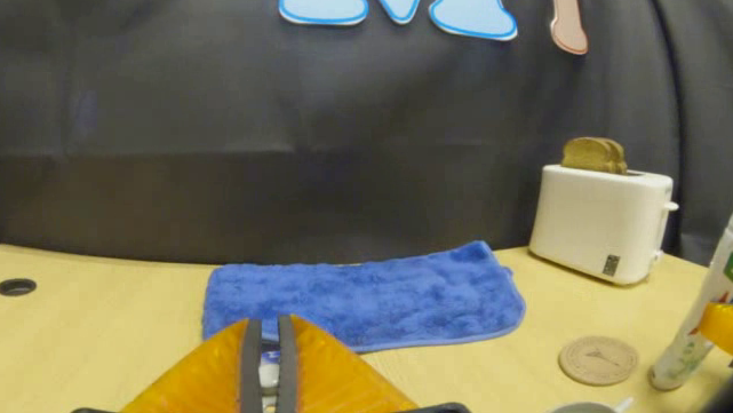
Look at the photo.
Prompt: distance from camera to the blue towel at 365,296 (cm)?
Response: about 41.5 centimetres

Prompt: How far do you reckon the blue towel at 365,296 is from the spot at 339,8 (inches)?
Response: about 17.5 inches

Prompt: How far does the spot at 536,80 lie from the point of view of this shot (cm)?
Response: about 59.9 centimetres

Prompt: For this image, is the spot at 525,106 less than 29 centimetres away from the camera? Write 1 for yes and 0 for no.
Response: 0

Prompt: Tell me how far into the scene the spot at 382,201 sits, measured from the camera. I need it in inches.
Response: about 22.6 inches

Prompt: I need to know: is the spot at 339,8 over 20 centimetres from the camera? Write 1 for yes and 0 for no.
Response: 1

